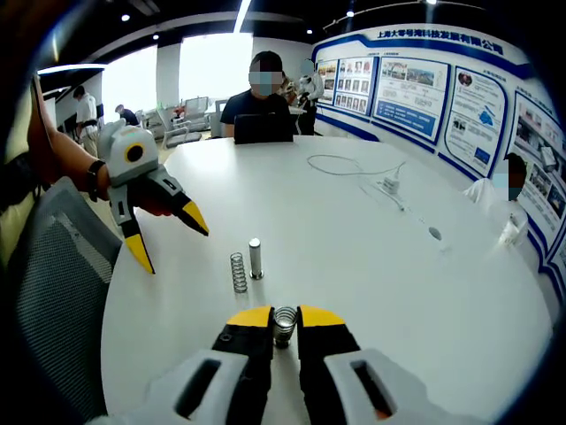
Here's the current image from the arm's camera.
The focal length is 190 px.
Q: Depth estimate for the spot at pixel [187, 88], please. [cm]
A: 301.2
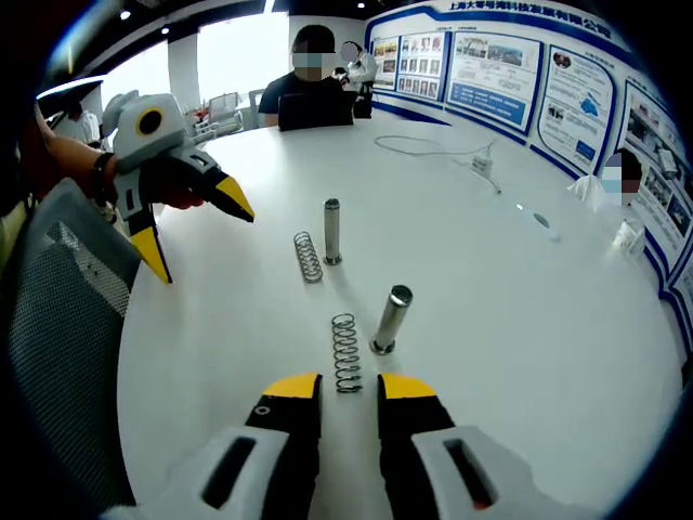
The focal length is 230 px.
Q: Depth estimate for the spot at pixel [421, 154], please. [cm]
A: 43.3
